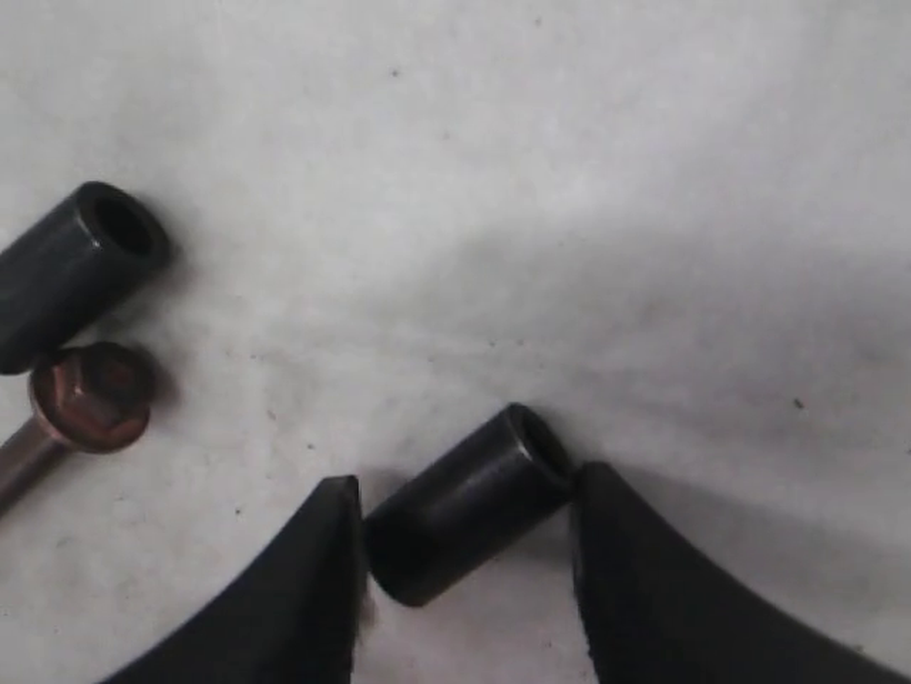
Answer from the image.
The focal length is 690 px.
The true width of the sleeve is 17 mm.
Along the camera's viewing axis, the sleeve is 104 mm out.
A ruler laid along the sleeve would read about 36 mm.
